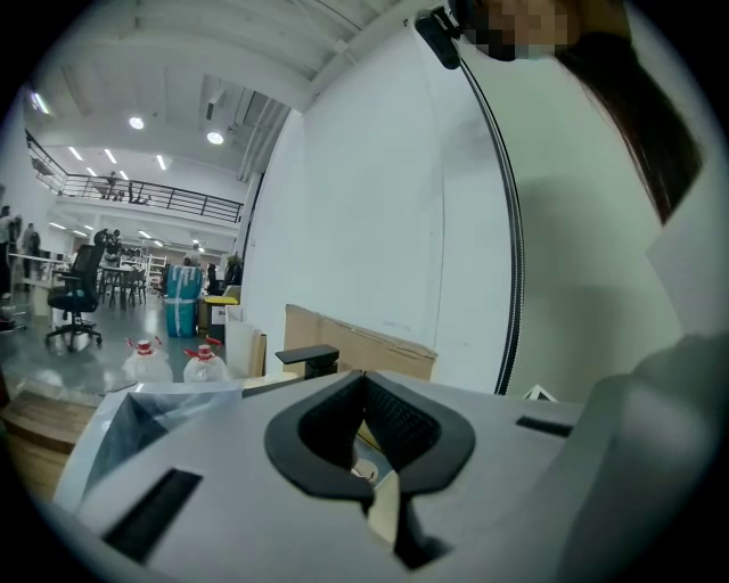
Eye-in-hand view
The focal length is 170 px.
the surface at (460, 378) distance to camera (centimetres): 20.3
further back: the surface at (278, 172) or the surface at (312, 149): surface at (278, 172)
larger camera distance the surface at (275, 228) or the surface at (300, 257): surface at (275, 228)
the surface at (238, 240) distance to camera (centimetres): 475.0
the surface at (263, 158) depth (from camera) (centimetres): 430.4
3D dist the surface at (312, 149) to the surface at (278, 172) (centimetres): 80.9
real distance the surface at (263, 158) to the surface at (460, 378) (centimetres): 686.2
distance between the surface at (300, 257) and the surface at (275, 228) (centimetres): 56.6
